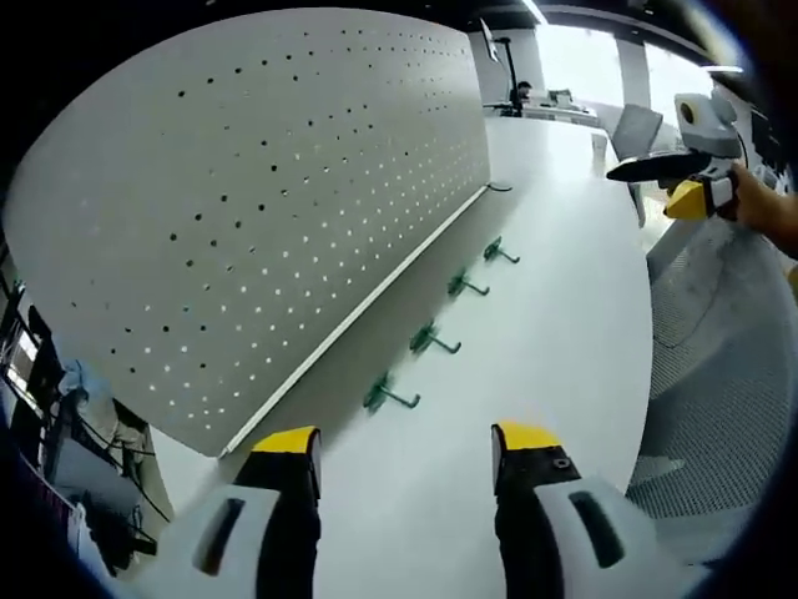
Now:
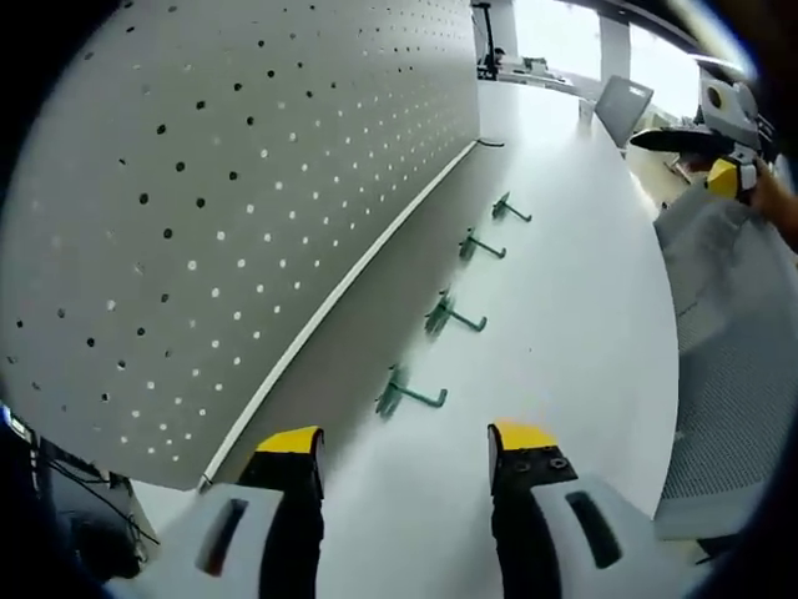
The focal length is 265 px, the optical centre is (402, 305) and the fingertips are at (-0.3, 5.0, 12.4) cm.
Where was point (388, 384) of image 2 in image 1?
[375, 387]
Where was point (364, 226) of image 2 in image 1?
[373, 269]
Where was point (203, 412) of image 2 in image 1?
[237, 394]
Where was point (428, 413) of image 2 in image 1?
[405, 412]
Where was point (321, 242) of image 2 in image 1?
[337, 279]
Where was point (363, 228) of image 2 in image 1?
[372, 271]
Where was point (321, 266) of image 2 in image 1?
[336, 298]
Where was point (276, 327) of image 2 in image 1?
[299, 341]
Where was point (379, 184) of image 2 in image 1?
[387, 234]
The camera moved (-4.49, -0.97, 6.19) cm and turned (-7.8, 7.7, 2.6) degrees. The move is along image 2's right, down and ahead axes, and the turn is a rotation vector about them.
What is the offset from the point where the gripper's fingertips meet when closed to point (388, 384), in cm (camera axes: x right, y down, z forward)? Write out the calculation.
Same point in image 1: (375, 387)
Lens distortion: small
Corrected for the turn = (375, 387) rotated by (7.8, -7.7, -2.6) degrees = (343, 352)
Parallax in x = 343 - 388 = -45 px
Pixels from centre = 343 - 402 = -59 px
Depth = (focal length · move right - pixels from centre · move ahead) / parallax = (265 · (-4.49) - (-59) · 6.19) / (-45) = (-1189.85 - (-365.21)) / (-45) = -824.64 / (-45) = 18.3 cm
Right of the camera = (x - centre x) · depth / focal length = (388 - 402) · 18.3 / 265 = -1.0 cm
Down from the camera = (y - centre y) · depth / focal length = (384 - 305) · 18.3 / 265 = 5.5 cm
From the fingertips = (right, down, depth) - fingertips = (-1.0, 5.5, 18.3) - (-0.3, 5.0, 12.4) = (-0.7, 0.5, 5.9) cm
If I closed now, would that point be between the fingertips? no
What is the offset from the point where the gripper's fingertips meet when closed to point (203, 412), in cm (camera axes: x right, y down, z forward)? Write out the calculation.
Same point in image 1: (237, 394)
Lens distortion: too large to triangulate
Estimated depth ≈ 14.3 cm
Right of the camera ≈ -14.8 cm
Down from the camera ≈ 8.0 cm
From the fingertips = (right, down, depth) - fingertips = (-14.8, 8.0, 14.3) - (-0.3, 5.0, 12.4) = (-14.5, 3.0, 1.9) cm
If I closed now, would that point be between the fingertips? no
